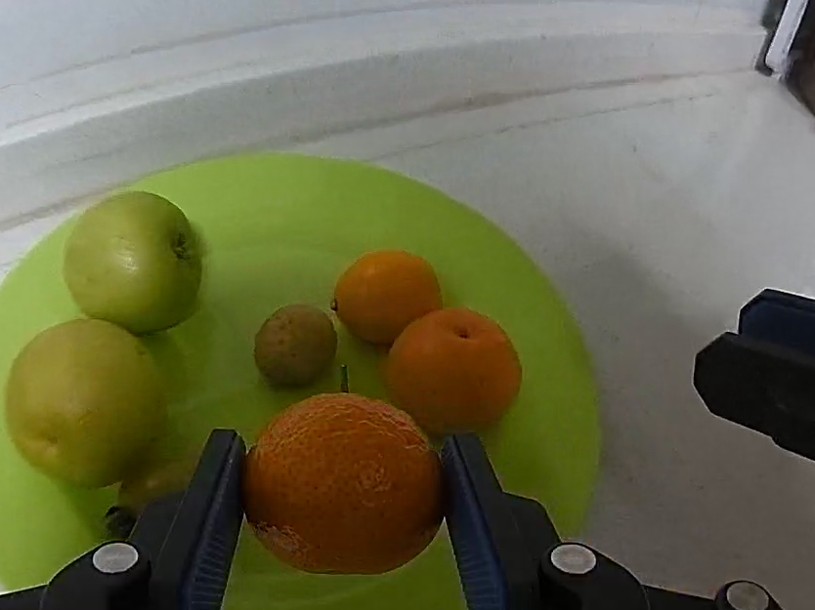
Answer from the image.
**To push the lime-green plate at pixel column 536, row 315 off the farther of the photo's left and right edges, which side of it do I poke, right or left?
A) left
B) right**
B)

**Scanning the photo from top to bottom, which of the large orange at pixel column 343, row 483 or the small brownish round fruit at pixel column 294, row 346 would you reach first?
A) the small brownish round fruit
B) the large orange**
A)

